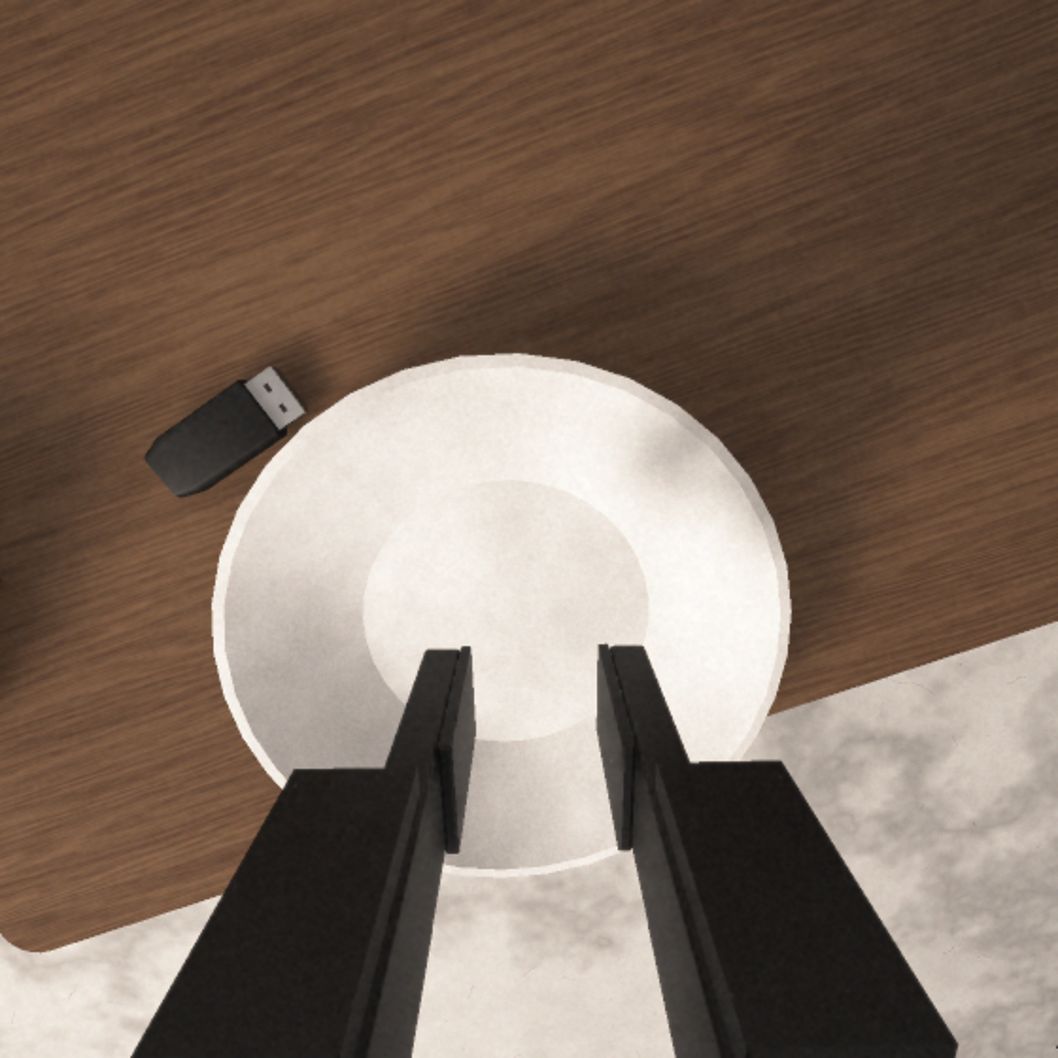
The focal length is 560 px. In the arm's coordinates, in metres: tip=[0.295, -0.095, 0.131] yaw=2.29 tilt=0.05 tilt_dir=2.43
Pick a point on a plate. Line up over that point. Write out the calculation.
Plate: pixel (505, 565)
Going straight down, the gripper lands at: (525, 605)
Gap right in the picture ≈ -0.006 m
Gap up in the picture ≈ 0.013 m
Picture right, in the arm's axes = (cos(yaw), sin(yaw)) = (cos(2.29), sin(2.29)) = (-0.659, 0.752)
Picture up, in the arm's axes = (-sin(yaw), cos(yaw)) = (-0.752, -0.659)
Move = gap right * picture right + gap up * picture up = -0.006 * (-0.659, 0.752) + 0.013 * (-0.752, -0.659) = (-0.006, -0.013) m
Goal = tip + move = (0.295, -0.095) + (-0.006, -0.013) = (0.289, -0.108) m
Distance to move = sqrt((-0.006)^2 + (-0.013)^2) = 0.014 m
Lined up to begin with (within 0.02 m)? 0.014 < 0.02, so yes
